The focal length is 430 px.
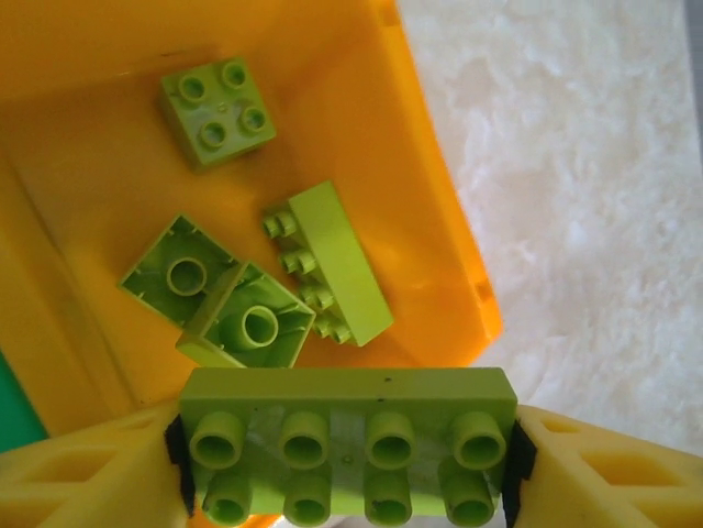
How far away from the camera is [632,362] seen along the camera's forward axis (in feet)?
1.057

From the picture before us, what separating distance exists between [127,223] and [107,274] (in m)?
0.020

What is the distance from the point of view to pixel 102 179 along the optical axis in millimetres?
154

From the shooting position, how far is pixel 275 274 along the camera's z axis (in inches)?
7.27

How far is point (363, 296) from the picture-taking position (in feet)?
0.556

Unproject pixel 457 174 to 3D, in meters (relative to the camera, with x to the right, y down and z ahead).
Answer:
(0.062, -0.051, 0.237)

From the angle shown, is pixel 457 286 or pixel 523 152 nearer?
pixel 457 286

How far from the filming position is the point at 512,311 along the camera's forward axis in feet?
0.852

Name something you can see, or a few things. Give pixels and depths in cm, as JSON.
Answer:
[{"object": "lime brick", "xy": [346, 397], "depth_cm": 7.9}]

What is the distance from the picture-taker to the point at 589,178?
29.4cm

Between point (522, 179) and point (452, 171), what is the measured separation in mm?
57

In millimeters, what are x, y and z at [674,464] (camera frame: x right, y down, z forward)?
(51, 30, 66)

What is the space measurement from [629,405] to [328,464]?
0.329 metres

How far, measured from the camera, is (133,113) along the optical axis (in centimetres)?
15.8

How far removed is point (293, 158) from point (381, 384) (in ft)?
0.406

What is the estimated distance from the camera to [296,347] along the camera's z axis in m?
0.145

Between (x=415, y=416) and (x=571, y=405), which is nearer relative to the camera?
(x=415, y=416)

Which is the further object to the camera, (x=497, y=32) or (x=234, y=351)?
(x=497, y=32)
